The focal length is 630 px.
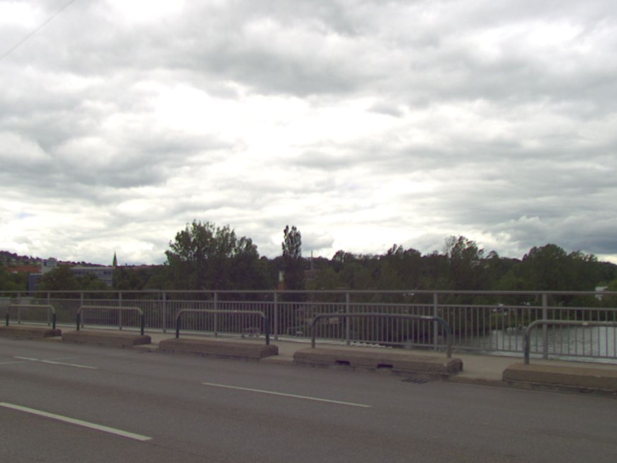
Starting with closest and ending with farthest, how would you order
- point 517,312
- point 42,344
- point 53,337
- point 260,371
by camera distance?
1. point 260,371
2. point 517,312
3. point 42,344
4. point 53,337

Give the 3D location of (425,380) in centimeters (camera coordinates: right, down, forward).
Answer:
(193, 241, 1053)

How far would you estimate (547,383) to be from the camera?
9.61 metres

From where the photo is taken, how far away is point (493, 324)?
13.2 meters

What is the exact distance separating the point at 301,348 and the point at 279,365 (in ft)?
8.05

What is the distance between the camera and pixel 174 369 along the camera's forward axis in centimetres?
1124

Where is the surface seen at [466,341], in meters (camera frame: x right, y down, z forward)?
(3.25, 2.24, 13.31)

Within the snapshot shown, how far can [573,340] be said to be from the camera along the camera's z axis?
12.3 m

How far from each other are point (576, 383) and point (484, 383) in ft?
4.20

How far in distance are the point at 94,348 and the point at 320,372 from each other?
22.6 ft

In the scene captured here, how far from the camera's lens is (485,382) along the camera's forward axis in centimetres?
1004

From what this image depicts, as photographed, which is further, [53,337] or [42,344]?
[53,337]

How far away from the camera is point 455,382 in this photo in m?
10.1

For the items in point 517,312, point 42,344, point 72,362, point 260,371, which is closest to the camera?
point 260,371

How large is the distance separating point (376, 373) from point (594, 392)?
3403 mm

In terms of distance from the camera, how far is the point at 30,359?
1239cm

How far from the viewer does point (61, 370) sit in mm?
10695

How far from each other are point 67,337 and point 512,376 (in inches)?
489

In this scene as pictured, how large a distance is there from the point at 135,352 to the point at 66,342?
12.3 ft

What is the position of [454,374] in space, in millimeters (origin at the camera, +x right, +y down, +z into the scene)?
(2386, 2296, 10457)

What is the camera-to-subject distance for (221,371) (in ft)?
36.3

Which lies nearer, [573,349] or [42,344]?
[573,349]

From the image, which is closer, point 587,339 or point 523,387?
point 523,387
